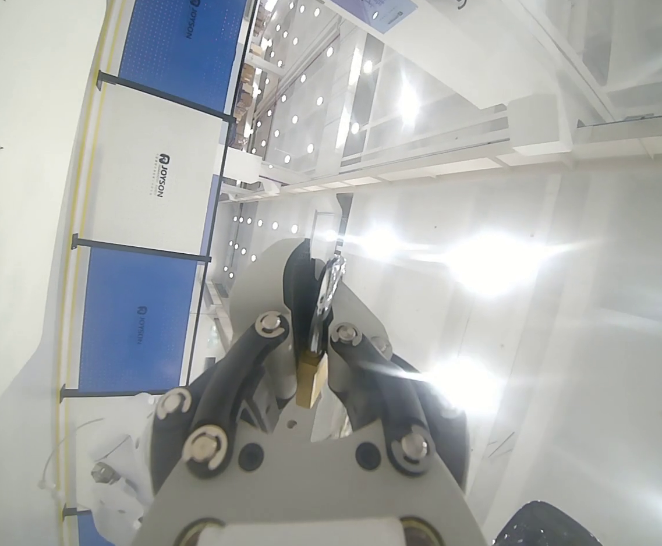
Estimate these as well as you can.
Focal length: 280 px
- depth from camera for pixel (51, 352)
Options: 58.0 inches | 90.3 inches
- 90.3 inches
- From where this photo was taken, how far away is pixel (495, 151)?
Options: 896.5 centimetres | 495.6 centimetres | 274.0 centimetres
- 495.6 centimetres
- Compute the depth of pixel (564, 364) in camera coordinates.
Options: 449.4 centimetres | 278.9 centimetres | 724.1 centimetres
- 449.4 centimetres
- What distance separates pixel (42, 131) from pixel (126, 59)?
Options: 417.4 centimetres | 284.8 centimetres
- 284.8 centimetres
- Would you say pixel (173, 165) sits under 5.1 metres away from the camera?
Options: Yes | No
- Yes
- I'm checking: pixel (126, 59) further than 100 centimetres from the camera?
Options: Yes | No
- Yes
